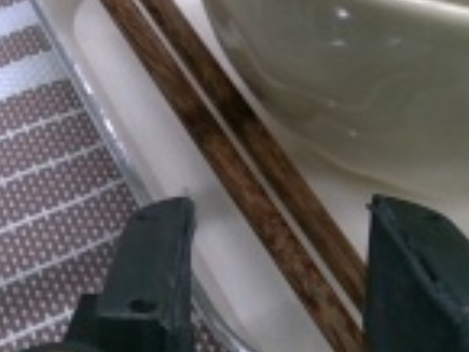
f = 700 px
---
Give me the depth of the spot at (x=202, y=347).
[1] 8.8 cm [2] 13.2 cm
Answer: 2
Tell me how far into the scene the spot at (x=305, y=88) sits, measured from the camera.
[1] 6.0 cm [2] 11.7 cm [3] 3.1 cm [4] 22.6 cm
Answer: 2
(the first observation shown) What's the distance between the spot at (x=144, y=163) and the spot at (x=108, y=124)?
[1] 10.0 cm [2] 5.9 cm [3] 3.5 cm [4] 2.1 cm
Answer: 4
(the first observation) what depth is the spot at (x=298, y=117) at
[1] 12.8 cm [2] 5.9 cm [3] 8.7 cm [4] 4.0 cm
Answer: 1
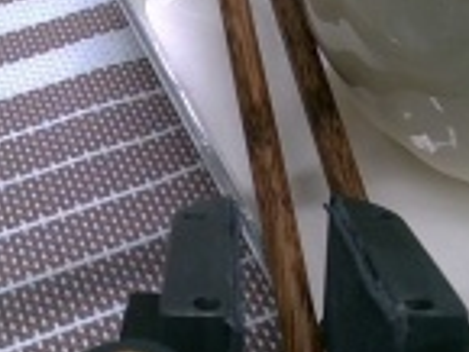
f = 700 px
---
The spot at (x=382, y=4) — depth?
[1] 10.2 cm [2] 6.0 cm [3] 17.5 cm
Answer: 1
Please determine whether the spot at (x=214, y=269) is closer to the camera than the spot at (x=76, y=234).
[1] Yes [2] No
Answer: 1
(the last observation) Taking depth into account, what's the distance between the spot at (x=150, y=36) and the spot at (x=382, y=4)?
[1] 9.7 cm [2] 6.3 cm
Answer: 2
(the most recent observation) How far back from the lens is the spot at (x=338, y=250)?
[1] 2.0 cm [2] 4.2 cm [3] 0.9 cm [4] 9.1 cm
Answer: 4
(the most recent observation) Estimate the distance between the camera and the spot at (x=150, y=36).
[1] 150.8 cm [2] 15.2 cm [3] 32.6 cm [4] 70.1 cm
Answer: 2
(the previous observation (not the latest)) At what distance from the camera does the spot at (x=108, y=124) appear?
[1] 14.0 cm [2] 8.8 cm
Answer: 1
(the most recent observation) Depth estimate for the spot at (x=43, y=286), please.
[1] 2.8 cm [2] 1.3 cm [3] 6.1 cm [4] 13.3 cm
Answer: 4
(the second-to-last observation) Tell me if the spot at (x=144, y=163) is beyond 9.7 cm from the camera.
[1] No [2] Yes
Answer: 2
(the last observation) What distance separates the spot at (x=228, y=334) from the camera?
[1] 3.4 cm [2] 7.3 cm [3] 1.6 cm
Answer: 2
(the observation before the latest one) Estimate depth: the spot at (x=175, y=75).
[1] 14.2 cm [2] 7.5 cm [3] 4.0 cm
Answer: 1
